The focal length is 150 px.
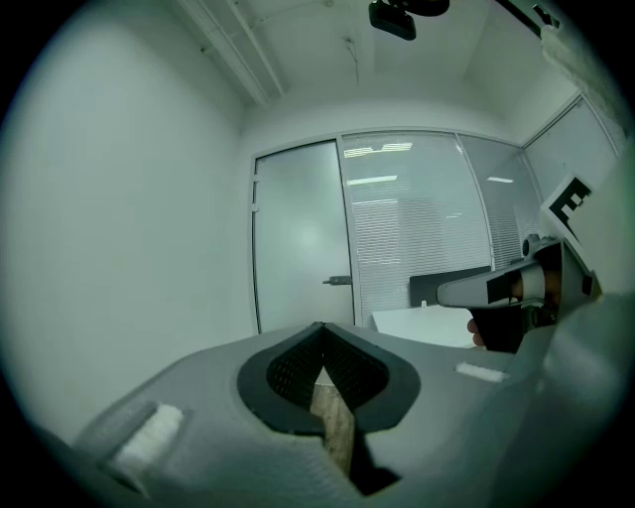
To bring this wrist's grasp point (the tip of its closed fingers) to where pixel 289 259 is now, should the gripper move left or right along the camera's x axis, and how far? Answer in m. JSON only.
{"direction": "left", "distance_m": 0.236}

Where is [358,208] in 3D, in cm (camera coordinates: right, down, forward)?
(31.9, -34.1, 110.7)

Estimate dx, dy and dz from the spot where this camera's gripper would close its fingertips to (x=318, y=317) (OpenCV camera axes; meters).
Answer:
(0.005, 0.447, 1.002)

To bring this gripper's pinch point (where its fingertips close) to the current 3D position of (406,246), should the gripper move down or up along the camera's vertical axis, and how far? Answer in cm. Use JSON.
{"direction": "up", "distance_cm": 10.0}

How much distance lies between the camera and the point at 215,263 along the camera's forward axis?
1.11m

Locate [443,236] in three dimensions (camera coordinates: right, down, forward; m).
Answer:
(0.968, -0.126, 0.952)

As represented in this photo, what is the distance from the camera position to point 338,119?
118.8 centimetres

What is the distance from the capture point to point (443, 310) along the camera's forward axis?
29.51 inches

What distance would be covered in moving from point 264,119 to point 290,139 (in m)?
0.60

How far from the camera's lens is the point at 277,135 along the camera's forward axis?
1.31 metres

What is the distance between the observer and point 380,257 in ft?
3.44

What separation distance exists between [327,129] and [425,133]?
3.124 ft

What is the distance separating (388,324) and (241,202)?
5.018ft

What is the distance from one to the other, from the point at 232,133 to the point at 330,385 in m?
2.69

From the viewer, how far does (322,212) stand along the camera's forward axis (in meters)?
1.17

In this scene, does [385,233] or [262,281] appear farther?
[262,281]

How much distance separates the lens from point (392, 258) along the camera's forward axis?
1030mm

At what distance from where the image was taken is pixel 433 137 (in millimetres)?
1001

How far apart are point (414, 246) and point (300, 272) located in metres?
0.90

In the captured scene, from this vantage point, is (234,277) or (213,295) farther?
(234,277)

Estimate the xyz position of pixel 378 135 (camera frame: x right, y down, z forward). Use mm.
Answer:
(564, -1085, 1114)

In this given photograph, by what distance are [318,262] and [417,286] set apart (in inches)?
29.11

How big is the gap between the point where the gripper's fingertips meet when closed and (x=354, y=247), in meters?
1.01

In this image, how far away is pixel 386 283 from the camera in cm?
102.4

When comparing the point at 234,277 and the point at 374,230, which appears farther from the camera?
the point at 234,277
